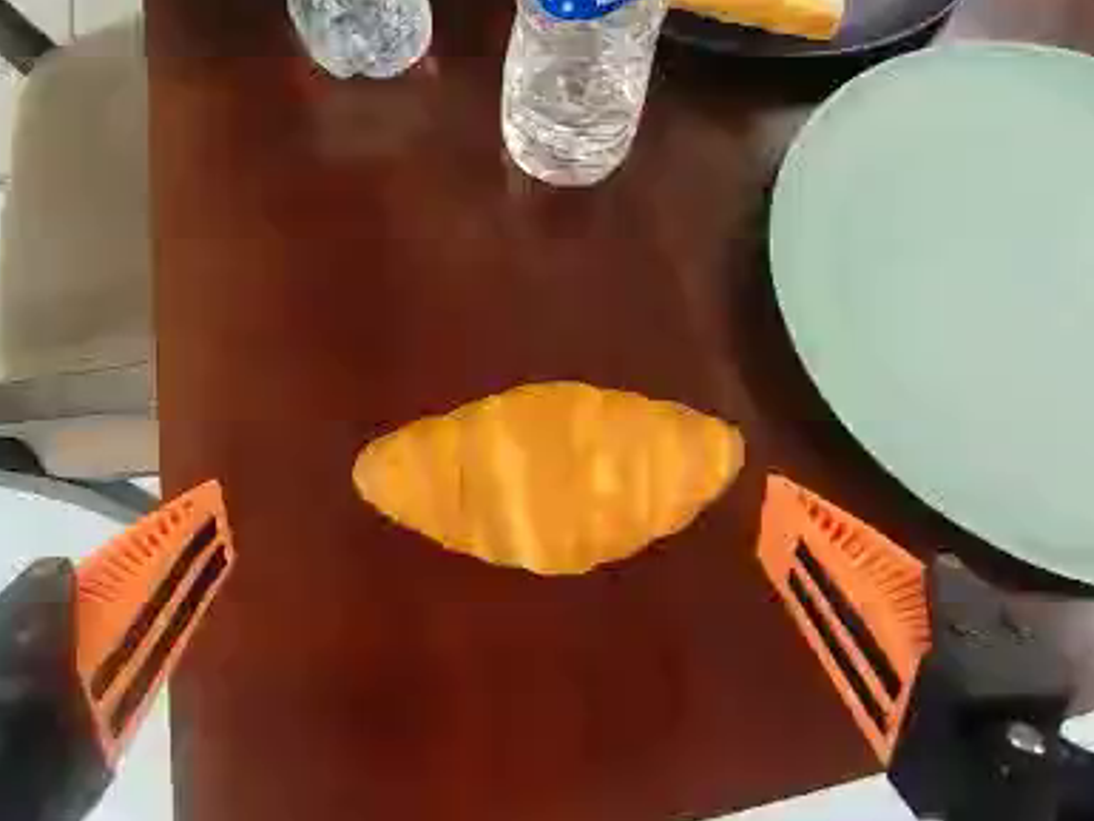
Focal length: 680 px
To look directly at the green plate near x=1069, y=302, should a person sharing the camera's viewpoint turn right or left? right
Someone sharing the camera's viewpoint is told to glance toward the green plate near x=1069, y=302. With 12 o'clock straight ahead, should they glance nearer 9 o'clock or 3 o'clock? 3 o'clock
